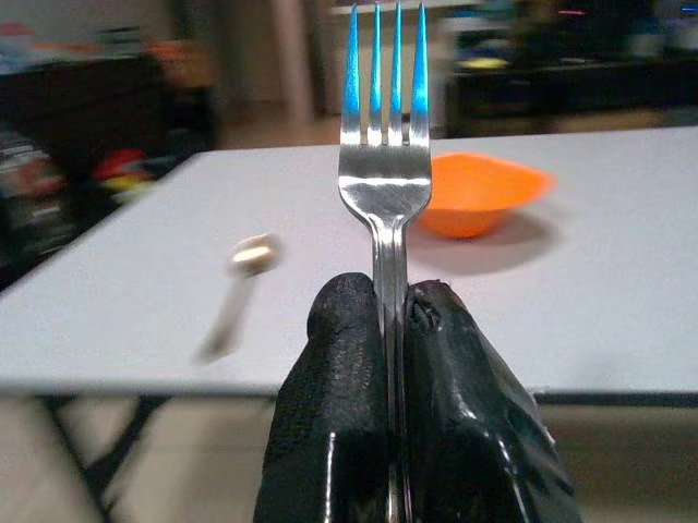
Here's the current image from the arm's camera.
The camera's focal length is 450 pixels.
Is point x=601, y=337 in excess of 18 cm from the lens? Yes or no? Yes.
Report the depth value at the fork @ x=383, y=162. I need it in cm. 12.1 cm.
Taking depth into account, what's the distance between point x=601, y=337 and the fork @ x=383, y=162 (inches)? 11.5 in.
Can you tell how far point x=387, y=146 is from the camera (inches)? 4.9 in.
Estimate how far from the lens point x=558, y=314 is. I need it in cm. 36.0 cm.
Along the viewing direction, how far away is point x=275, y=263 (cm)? 45.8 cm.
